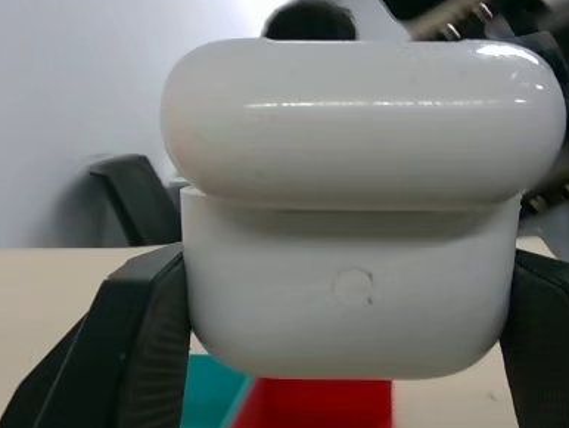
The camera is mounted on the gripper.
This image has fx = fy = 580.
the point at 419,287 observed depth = 8 cm
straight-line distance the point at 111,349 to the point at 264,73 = 4 cm
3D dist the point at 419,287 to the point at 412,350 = 1 cm
